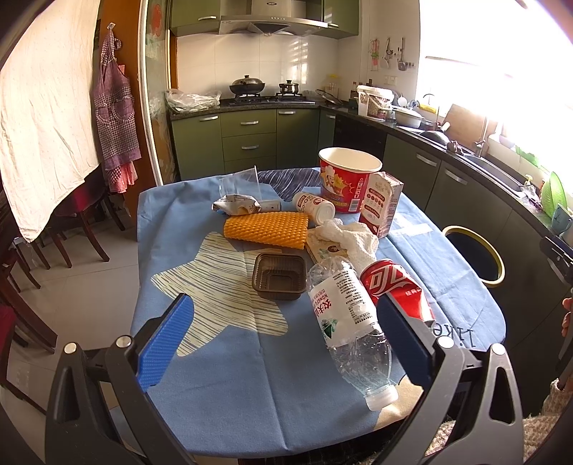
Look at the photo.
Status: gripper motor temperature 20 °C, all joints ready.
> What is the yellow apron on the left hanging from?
The apron on the left is dark red and patterned, not yellow, and it hangs by the wooden door frame.
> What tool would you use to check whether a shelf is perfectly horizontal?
A spirit level.
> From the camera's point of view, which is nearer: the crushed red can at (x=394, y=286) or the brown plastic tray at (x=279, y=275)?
crushed red can
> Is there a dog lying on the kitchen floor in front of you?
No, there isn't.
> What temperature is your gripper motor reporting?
20 °C.
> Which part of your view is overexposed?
The window at the upper right.
